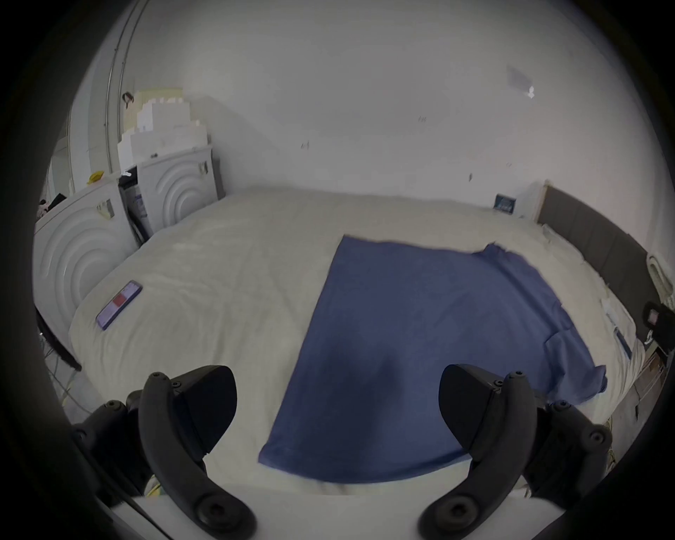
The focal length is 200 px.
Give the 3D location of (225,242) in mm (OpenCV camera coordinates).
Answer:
(-330, -84, 520)

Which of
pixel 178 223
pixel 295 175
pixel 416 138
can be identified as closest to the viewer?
pixel 178 223

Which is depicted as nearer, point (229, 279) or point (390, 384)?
point (390, 384)

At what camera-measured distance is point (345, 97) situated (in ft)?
2.623

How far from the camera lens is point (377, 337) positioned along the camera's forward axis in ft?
0.961

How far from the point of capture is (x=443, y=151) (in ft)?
2.892

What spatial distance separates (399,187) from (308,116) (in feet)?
2.177

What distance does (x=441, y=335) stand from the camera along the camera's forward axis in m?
0.291

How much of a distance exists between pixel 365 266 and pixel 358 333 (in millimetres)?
181

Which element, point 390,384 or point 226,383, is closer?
point 226,383

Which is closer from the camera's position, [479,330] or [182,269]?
[479,330]

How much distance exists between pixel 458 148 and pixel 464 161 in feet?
0.283

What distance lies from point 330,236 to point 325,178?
69.7cm

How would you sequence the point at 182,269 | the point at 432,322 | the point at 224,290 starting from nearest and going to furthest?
the point at 432,322 < the point at 224,290 < the point at 182,269

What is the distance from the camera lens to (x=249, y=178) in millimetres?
1133

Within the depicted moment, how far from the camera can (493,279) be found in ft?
1.337

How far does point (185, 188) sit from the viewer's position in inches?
31.56

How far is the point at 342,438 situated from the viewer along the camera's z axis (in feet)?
0.571

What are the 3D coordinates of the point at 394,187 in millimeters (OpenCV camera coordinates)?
(323, -481, 1054)

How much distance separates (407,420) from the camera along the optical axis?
188 mm

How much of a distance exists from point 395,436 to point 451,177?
1223 millimetres

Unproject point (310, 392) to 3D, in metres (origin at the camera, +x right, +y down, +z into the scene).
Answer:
(-0.034, 0.154, 0.222)

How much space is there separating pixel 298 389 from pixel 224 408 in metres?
0.182
